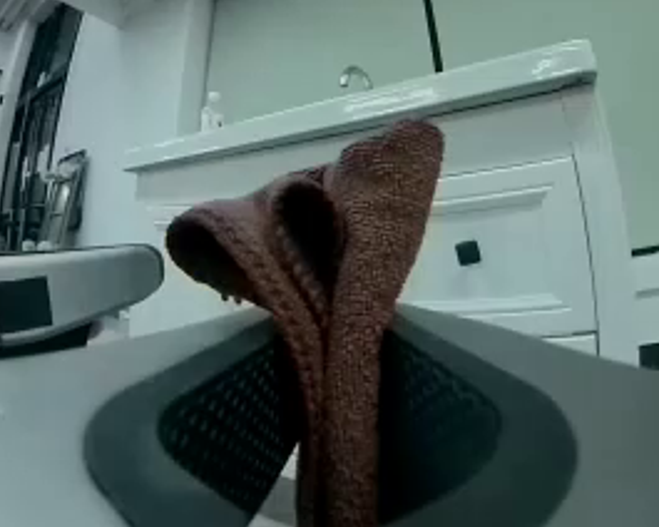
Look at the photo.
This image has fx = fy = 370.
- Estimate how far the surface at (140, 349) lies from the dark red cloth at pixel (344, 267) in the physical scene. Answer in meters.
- distance from the dark red cloth at pixel (344, 267) to the surface at (140, 349) is roughly 0.05 metres
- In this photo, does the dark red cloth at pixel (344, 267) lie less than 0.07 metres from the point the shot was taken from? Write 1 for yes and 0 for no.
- 0
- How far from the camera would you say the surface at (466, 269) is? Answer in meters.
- Looking through the camera, the surface at (466, 269) is about 0.51 metres away.
